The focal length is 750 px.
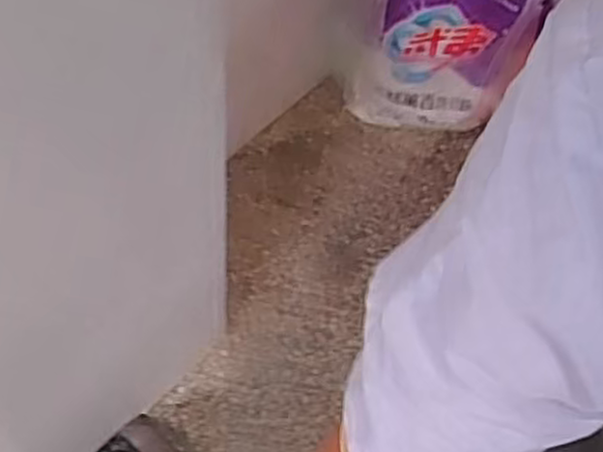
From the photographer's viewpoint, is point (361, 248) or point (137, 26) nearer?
point (137, 26)

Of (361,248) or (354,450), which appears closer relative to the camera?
(354,450)

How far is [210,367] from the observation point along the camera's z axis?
4.524ft

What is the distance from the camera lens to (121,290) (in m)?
1.40

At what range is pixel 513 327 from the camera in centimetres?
26.8

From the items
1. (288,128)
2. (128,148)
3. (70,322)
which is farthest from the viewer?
(288,128)

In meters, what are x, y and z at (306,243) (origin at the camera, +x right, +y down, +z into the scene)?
(0.009, 0.038, 1.557)

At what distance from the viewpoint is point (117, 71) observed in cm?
141.8

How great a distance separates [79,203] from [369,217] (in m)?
0.60

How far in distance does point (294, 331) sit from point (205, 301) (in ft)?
0.60

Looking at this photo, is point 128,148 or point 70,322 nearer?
point 70,322

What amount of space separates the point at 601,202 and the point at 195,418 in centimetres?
118.6

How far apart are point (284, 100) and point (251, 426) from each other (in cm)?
72.7

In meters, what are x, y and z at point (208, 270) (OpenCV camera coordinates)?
(-0.186, 0.090, 1.488)

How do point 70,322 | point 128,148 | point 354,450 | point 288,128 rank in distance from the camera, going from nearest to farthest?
point 354,450, point 70,322, point 128,148, point 288,128

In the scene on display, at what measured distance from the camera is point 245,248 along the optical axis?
153.6 centimetres

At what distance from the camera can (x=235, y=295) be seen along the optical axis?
1.48 metres

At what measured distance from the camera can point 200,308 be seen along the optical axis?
1435 millimetres

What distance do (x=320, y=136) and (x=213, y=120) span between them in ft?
0.85

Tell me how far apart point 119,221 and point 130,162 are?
0.12 m

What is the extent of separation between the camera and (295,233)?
1571 millimetres

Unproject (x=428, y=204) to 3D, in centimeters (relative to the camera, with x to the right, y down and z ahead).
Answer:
(26.4, -4.2, 164.6)

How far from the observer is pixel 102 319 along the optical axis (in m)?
1.36
